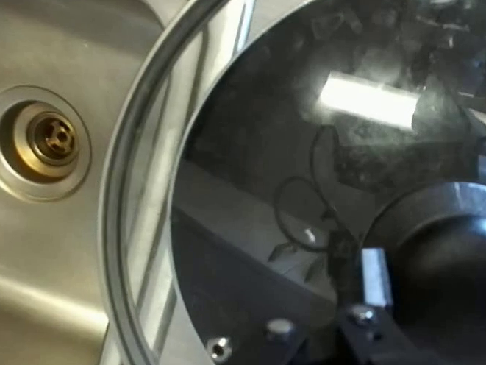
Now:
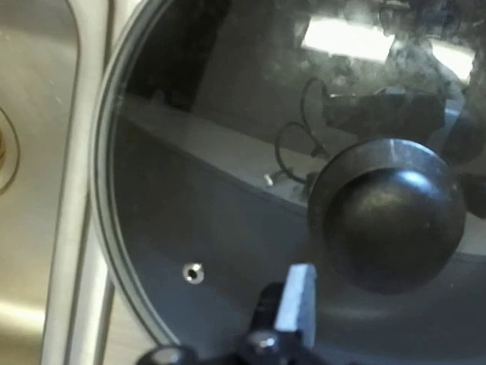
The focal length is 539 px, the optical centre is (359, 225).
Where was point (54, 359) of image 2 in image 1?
[113, 362]
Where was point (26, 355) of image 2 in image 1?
[80, 351]
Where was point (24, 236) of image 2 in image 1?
[86, 236]
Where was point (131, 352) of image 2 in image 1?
[182, 363]
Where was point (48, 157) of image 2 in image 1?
hidden
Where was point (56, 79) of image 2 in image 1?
hidden
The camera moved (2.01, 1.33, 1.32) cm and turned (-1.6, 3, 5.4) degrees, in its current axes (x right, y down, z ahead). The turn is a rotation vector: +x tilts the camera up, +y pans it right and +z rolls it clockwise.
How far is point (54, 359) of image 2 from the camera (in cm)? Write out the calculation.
Same point in image 1: (113, 362)
Lens distortion: small
Without the rotation = (113, 362) rotated by (1.6, -3, -5.4) degrees = (94, 374)
Disparity in x = 94 − 54 = 40 px
Pixels from centre = 94 − 359 = -265 px
Depth = (focal length × move right − pixels from centre × move ahead) ÷ disparity = (539 × 2.01 − (-265) × 1.32) ÷ 40 = (1083.39 − (-349.8)) ÷ 40 = 1433.19 ÷ 40 = 35.8 cm
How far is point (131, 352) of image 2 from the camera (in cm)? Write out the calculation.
Same point in image 1: (182, 363)
Lens distortion: small
Without the rotation = (182, 363) rotated by (1.6, -3, -5.4) degrees = (165, 367)
Disparity in x = 165 − 131 = 34 px
Pixels from centre = 165 − 359 = -194 px
Depth = (focal length × move right − pixels from centre × move ahead) ÷ disparity = (539 × 2.01 − (-194) × 1.32) ÷ 34 = (1083.39 − (-256.08)) ÷ 34 = 1339.47 ÷ 34 = 39.4 cm
